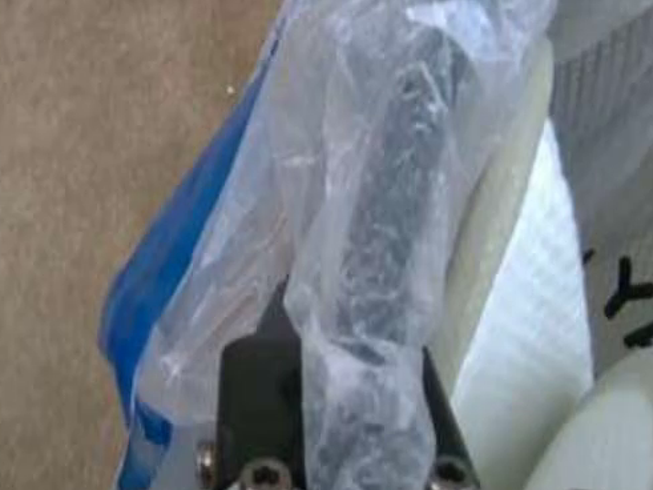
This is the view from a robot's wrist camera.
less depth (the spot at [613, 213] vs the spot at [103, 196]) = spot at [613, 213]
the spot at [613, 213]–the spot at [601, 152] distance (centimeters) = 2.5
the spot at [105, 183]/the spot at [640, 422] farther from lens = spot at [105, 183]
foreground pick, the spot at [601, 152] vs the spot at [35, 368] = spot at [601, 152]
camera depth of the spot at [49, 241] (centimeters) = 45.4
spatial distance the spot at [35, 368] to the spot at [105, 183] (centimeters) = 12.9
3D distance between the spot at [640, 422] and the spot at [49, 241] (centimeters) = 41.3
